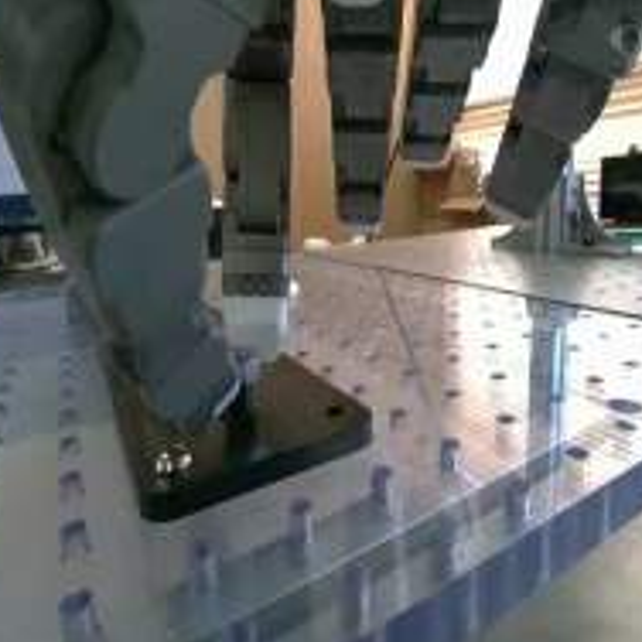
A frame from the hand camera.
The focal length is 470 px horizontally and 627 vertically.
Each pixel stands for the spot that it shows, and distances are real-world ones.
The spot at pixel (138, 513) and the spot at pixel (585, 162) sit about 313.6 cm from each other.
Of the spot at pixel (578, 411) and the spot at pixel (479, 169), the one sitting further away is the spot at pixel (479, 169).
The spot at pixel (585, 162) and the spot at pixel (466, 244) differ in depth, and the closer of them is the spot at pixel (466, 244).
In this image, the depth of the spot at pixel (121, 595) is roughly 9.5 cm.
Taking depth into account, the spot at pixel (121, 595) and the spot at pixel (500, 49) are 368.5 cm apart.
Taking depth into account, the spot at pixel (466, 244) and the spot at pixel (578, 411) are 43.7 cm apart.
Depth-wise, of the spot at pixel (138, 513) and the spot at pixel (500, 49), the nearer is the spot at pixel (138, 513).
